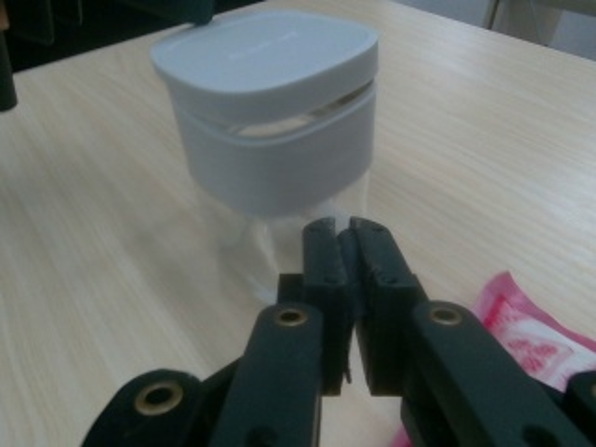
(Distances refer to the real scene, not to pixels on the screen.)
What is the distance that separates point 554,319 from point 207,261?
0.600 ft

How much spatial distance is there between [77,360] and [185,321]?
0.052m

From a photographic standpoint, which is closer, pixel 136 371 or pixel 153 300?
pixel 136 371

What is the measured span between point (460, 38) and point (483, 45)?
28 mm

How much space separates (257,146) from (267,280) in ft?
0.323

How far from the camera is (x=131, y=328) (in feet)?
0.670

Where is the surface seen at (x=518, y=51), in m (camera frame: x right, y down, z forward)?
(0.227, -0.178, 0.410)

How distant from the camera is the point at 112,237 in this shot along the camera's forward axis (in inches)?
9.85

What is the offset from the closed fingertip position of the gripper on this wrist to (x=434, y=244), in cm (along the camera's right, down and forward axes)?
(6.9, 0.6, 12.1)

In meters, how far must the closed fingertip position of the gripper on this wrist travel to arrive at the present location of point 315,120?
0.052

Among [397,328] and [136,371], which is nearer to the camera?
[397,328]

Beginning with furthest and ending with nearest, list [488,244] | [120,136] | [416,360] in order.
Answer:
[120,136], [488,244], [416,360]

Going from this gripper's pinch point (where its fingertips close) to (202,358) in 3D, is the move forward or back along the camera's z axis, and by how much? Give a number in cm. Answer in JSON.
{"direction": "forward", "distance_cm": 7.9}

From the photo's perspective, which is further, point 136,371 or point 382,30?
point 382,30

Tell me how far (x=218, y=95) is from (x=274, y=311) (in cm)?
9.0

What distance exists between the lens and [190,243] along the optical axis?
0.798 feet

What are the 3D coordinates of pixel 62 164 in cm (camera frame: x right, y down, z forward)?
(-17.7, -4.4, 30.6)

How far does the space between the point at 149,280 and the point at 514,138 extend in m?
0.276

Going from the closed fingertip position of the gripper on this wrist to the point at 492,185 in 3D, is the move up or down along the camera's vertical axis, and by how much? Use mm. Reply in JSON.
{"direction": "up", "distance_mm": 32}

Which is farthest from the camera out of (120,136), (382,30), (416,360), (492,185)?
(382,30)

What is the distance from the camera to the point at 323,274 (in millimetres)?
81

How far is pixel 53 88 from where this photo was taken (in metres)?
0.398

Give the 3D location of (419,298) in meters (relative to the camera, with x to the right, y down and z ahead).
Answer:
(0.023, 0.014, 0.076)

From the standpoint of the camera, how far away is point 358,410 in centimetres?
17.1

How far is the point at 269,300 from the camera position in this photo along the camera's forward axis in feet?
0.681

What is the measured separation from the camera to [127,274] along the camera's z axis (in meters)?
0.228

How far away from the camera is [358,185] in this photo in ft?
0.589
